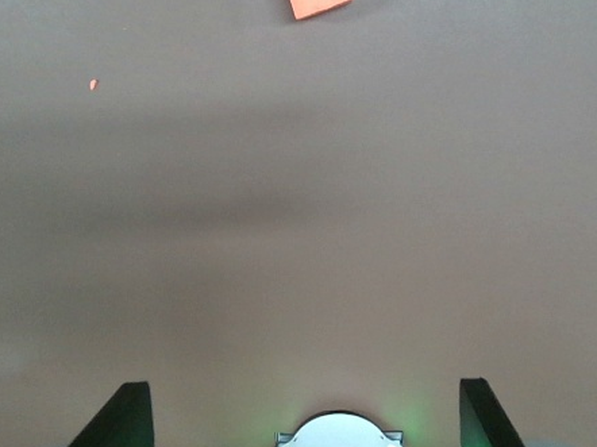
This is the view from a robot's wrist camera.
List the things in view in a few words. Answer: Orange block, tiny orange piece, gripper, plain surface
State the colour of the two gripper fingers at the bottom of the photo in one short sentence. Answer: The gripper fingers are black.
Tell me the distance from the viewpoint to the spot at (x=386, y=93). Report lengths in cm. Digits only. Answer: 59.4
what depth is the spot at (x=220, y=114) at
Report lengths in cm. Digits only. Answer: 62.0
Which is at a greater distance from the camera, the tiny orange crumb near (x=93, y=83) or the spot at (x=222, y=395)? Answer: spot at (x=222, y=395)
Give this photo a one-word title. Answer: Crumb
